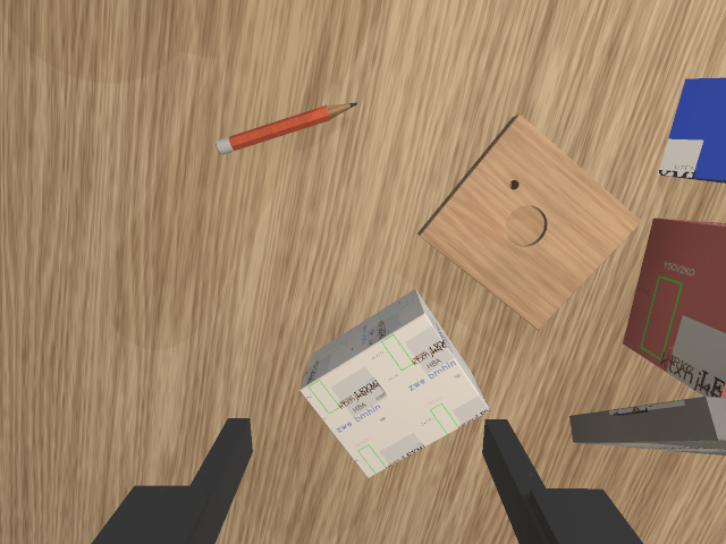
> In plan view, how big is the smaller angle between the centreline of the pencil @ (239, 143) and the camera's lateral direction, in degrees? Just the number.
16
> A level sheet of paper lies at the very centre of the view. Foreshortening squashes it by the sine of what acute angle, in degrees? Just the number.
77
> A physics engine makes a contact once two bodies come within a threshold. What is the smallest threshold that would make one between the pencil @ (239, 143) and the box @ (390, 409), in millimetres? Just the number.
129
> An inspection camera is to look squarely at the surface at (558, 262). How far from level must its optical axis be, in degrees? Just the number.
90
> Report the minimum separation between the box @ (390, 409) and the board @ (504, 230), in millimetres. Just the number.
32
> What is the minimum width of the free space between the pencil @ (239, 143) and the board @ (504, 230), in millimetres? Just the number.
84
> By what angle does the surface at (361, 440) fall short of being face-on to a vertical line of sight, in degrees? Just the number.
0
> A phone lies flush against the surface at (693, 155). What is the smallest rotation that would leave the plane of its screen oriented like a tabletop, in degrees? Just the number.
31
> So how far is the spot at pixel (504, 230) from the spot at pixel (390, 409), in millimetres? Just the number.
137
